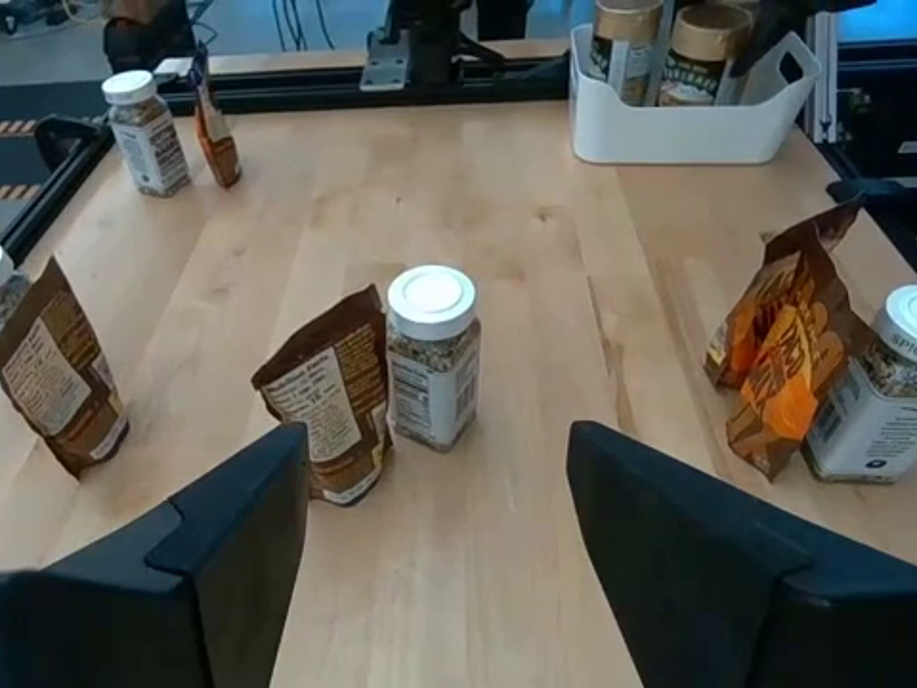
Q: What's the along-axis gap between the gripper tips and the white-lidded jar near x=434, y=333 in inches? No need to be exact. Return JSON.
A: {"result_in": 8}
Q: how far r the fingers from the brown sachet near x=319, y=383
Report lengths in inches. No need to be exact. Return JSON.
A: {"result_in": 8}
